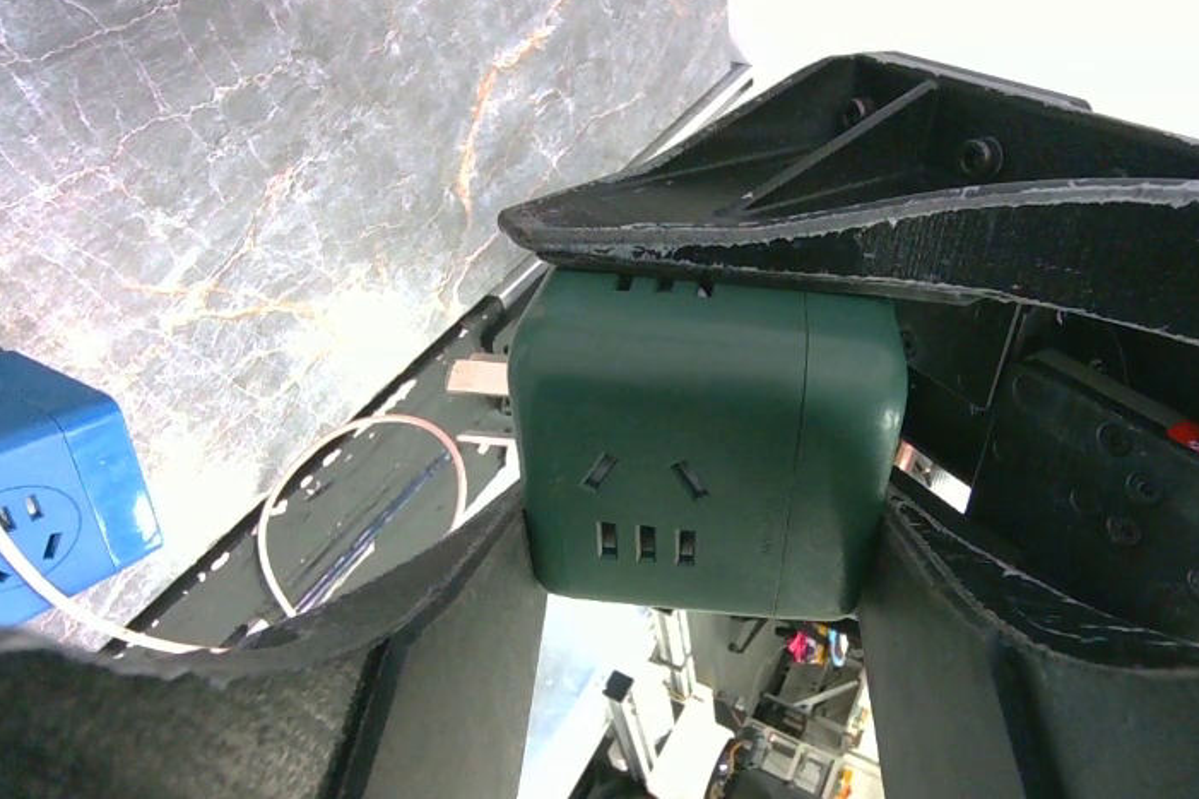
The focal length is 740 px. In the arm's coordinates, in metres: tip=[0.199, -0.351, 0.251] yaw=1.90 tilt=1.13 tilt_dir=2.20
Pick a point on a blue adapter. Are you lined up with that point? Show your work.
Blue adapter: pixel (55, 461)
Where the gripper would land if lowered vertically: (30, 262)
Offset right in the picture: about -0.039 m (as if seen from straight overhead; perspective puts the point's pixel right of the landing spot)
Offset up in the picture: about -0.033 m
Picture right, in the arm's axes = (cos(yaw), sin(yaw)) = (cos(1.90), sin(1.90)) = (-0.323, 0.946)
Picture up, in the arm's axes = (-sin(yaw), cos(yaw)) = (-0.946, -0.323)
Move = offset right * picture right + offset up * picture up = -0.039 * (-0.323, 0.946) + (-0.033) * (-0.946, -0.323) = (0.044, -0.026) m
Target = tip + move = (0.199, -0.351) + (0.044, -0.026) = (0.243, -0.377) m
Length of the move = sqrt(0.044^2 + (-0.026)^2) = 0.051 m
Lined up (within 0.02 m)? 0.051 >= 0.02, so no
